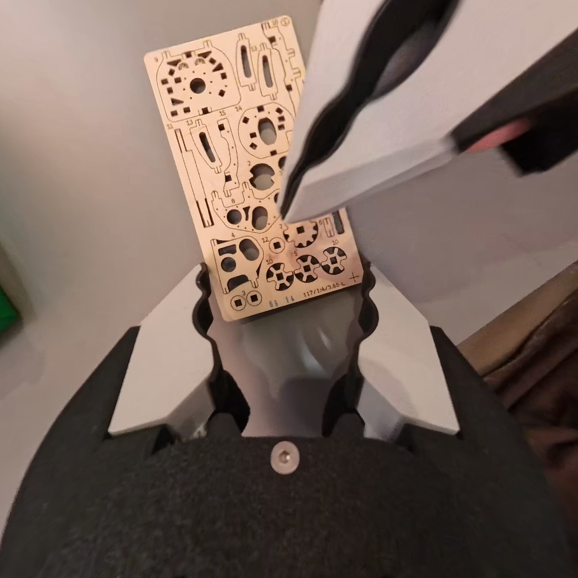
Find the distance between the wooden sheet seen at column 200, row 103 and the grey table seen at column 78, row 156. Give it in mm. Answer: 91
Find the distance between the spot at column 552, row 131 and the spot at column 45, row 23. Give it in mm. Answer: 282
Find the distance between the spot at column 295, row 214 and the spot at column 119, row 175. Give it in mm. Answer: 136
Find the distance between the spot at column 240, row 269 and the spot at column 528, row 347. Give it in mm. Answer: 191
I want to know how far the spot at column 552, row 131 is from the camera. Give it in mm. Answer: 64
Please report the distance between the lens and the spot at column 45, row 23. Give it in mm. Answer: 159
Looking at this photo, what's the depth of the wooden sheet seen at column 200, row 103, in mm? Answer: 148
